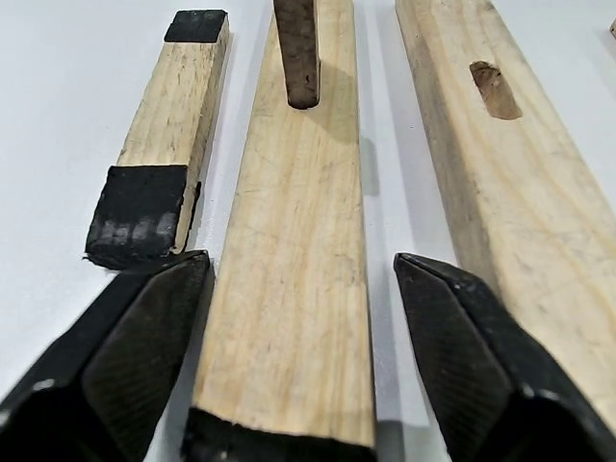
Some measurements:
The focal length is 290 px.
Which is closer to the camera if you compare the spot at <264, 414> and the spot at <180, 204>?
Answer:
spot at <264, 414>
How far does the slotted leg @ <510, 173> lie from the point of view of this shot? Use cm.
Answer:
9.0
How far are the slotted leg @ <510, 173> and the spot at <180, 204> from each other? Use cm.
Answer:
10.5
